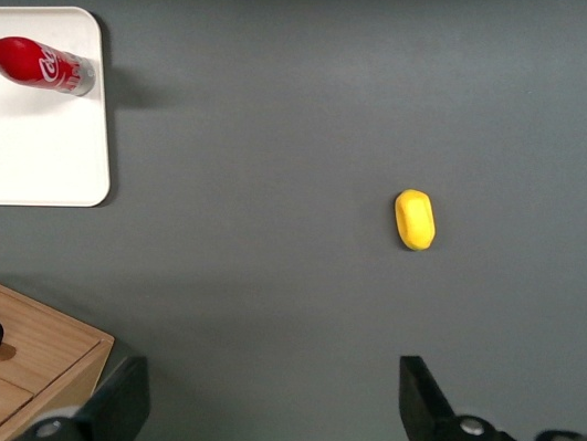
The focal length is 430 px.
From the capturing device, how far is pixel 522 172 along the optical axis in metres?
0.58

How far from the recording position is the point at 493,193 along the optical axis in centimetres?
58.3

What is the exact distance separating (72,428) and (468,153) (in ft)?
1.88

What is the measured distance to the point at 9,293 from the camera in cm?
62.9

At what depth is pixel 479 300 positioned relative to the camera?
611 mm

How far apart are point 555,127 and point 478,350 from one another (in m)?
0.33

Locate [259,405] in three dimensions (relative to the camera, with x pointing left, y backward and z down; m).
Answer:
(0.053, -0.657, 0.285)

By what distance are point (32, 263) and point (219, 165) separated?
1.056ft

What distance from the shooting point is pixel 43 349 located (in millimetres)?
553

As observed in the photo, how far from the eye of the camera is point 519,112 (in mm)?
562

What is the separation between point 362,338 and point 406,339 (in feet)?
0.21

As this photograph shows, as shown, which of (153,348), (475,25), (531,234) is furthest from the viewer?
(153,348)

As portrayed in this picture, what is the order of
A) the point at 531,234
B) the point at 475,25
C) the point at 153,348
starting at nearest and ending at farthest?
1. the point at 475,25
2. the point at 531,234
3. the point at 153,348

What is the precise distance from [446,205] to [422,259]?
0.272 feet

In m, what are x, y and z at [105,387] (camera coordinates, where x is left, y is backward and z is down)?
(0.053, -0.119, 0.047)

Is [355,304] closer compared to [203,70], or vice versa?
[203,70]

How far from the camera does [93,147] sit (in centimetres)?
59.5

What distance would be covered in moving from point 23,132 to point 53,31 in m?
0.14

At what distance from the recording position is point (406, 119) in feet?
1.87

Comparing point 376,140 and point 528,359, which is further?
point 528,359

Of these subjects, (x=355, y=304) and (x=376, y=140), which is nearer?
(x=376, y=140)

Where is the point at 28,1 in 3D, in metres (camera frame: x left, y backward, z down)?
(0.356, -0.567, -0.295)

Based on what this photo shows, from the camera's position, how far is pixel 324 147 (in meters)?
0.58
